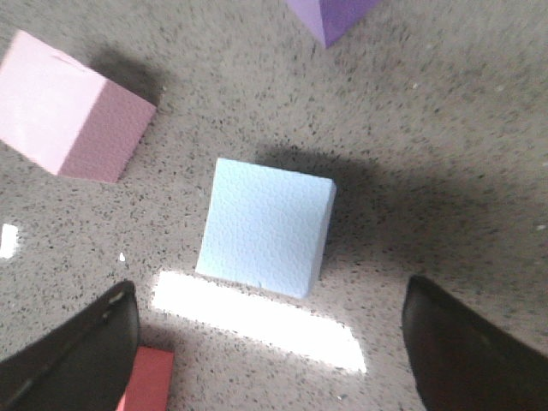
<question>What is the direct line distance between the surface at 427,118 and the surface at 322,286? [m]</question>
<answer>0.120 m.</answer>
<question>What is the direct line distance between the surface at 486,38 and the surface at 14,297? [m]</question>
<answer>0.351 m.</answer>
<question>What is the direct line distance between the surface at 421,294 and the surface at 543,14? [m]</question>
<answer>0.226 m.</answer>
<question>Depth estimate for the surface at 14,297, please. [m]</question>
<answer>0.299 m.</answer>
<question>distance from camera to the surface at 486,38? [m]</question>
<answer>0.250 m.</answer>
